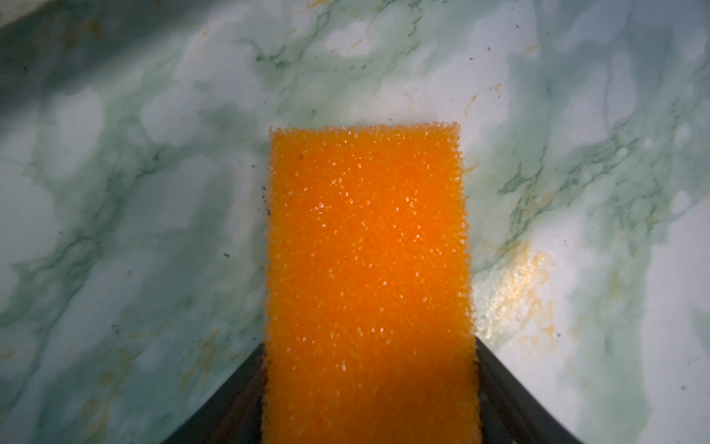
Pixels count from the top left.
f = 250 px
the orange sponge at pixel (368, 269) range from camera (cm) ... 8.1
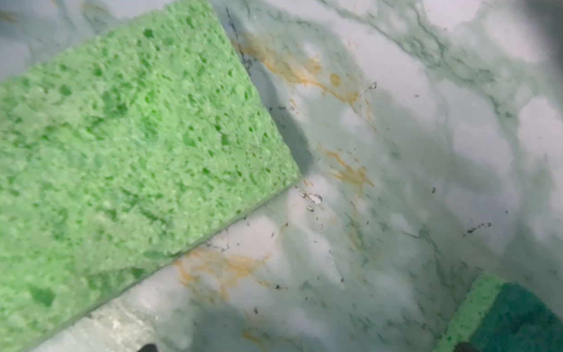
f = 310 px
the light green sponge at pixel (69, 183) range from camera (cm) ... 9.9
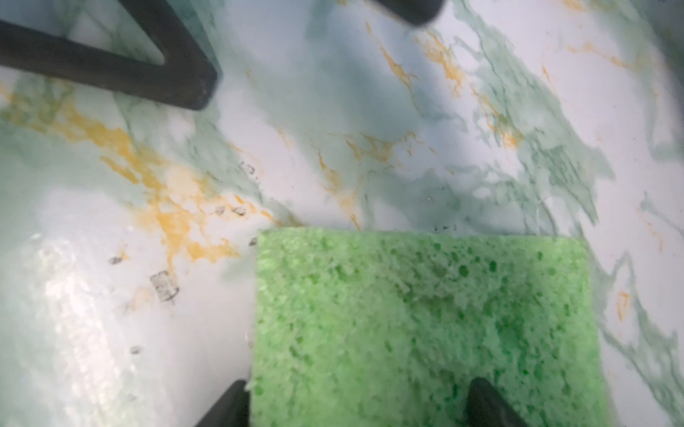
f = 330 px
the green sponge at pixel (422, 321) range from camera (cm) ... 9.3
